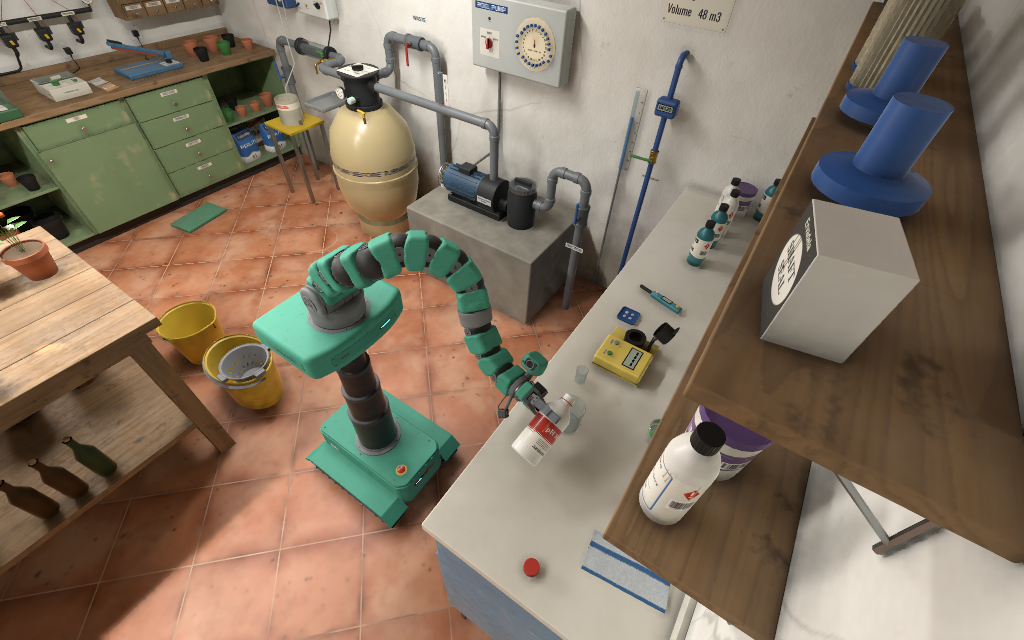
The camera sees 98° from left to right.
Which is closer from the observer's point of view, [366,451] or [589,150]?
[366,451]

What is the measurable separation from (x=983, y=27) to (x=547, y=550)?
1.621 meters

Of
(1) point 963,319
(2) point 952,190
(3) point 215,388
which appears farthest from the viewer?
(3) point 215,388

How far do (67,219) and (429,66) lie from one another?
280.6 centimetres

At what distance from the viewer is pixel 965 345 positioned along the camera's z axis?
421 millimetres

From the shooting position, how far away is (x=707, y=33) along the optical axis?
188.4 cm

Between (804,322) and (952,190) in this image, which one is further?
(952,190)

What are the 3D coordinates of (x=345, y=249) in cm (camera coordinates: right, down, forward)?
(-42.8, -18.1, 114.6)

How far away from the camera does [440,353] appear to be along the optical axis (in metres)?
2.604

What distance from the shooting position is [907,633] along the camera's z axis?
0.371 metres

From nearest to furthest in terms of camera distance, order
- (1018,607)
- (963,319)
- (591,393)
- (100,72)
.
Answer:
(1018,607) → (963,319) → (591,393) → (100,72)

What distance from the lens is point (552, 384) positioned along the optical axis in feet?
4.647

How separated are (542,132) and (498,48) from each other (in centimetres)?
49.2

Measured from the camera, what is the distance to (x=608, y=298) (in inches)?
66.92

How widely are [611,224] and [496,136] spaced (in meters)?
0.864

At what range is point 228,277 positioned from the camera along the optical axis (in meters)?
2.975

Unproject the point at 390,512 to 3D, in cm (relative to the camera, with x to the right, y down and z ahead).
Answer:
(-50.8, 80.5, 186.4)

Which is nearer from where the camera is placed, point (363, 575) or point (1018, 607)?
point (1018, 607)

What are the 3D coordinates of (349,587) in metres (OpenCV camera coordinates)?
(-0.646, 1.064, 1.773)

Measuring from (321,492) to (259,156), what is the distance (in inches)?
124.55

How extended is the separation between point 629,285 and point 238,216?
10.358 feet

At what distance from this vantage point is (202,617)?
5.534 ft

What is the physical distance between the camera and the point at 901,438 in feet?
1.145
